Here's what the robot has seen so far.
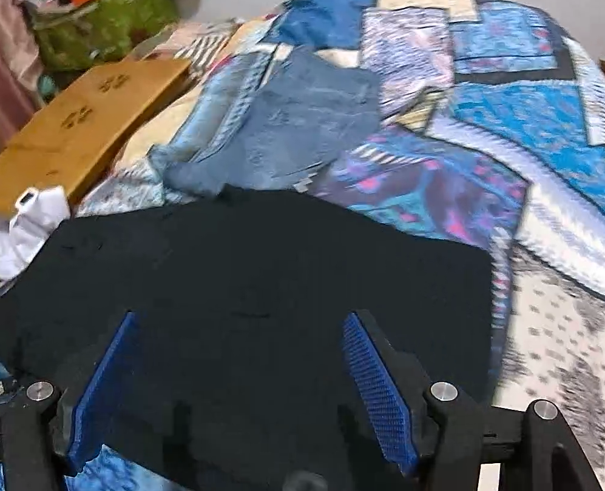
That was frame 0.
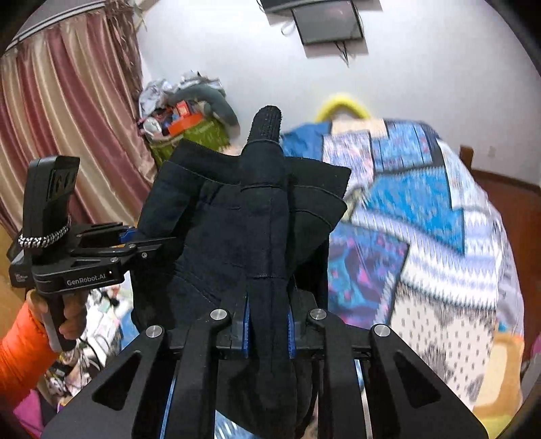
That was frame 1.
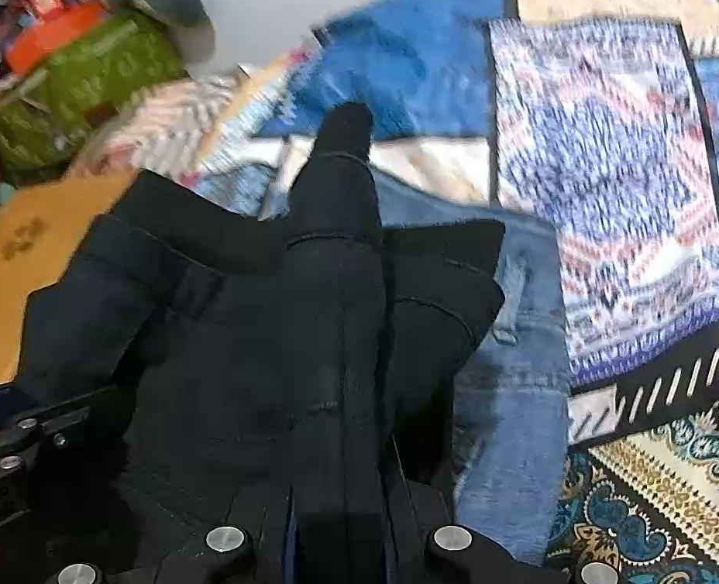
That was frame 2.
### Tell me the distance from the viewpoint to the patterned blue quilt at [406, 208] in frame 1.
13 inches.

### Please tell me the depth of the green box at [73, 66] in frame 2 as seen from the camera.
38 inches.

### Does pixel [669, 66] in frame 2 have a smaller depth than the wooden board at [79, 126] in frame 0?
Yes.

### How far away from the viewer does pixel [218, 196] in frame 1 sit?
7 inches.

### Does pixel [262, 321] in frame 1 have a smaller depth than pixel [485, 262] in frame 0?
Yes.

